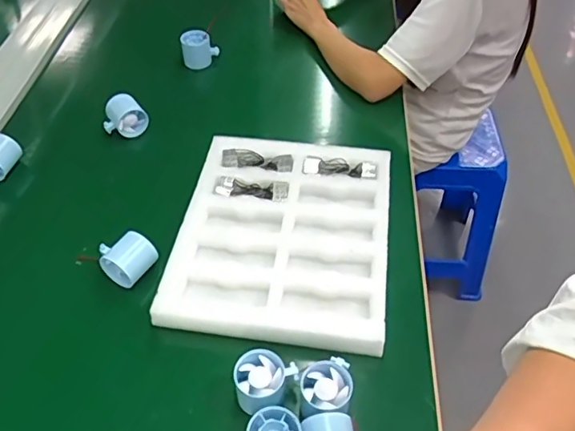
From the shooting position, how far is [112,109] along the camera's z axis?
3.088 ft

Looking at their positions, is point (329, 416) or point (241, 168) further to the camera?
point (241, 168)

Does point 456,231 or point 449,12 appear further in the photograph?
point 456,231

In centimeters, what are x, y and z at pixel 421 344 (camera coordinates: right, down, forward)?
(16.3, 15.7, 66.7)

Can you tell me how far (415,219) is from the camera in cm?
81.1

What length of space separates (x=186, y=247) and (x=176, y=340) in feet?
0.431

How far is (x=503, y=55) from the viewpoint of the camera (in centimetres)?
109.4

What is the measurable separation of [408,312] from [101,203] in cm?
52.1

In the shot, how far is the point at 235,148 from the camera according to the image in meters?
0.860

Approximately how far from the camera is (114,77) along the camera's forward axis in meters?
0.946

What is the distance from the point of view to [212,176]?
831mm

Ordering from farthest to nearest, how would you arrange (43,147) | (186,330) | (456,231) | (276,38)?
(456,231) > (276,38) > (43,147) > (186,330)

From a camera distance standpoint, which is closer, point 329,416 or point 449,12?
point 329,416

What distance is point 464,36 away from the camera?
3.349 feet

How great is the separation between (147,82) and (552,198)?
1338 millimetres

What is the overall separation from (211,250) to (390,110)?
0.467 m

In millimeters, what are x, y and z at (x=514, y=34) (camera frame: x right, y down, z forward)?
(439, -351, 1062)

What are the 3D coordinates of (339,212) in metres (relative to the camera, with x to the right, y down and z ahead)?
(0.074, -0.004, 0.781)

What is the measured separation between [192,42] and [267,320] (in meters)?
0.647

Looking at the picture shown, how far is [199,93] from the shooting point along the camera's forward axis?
1.110m

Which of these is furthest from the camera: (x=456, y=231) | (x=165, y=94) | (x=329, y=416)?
(x=456, y=231)

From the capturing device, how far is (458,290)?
1.625 metres

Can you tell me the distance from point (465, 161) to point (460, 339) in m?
0.637
